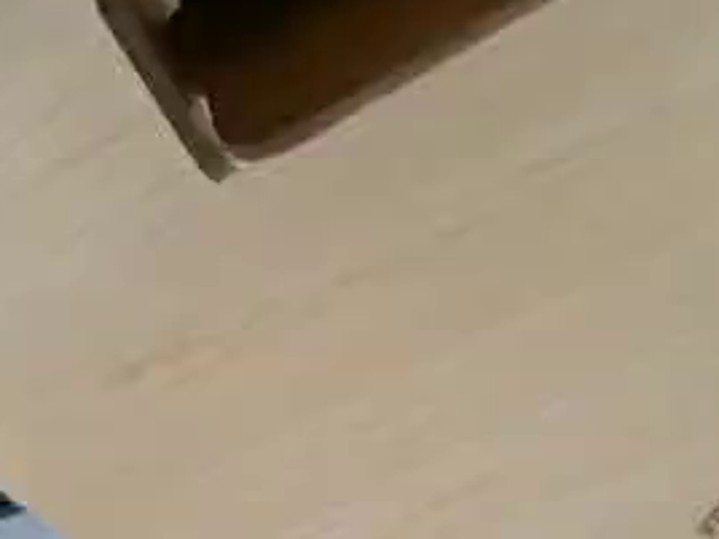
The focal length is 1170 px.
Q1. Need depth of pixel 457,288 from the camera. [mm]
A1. 407 mm or so.

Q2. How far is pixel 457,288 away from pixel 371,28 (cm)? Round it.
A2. About 23 cm.

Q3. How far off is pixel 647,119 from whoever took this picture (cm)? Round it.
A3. Maybe 38 cm.

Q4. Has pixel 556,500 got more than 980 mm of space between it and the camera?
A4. Nope

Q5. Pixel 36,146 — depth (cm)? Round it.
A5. Close to 33 cm.

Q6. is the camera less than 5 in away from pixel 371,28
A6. Nope

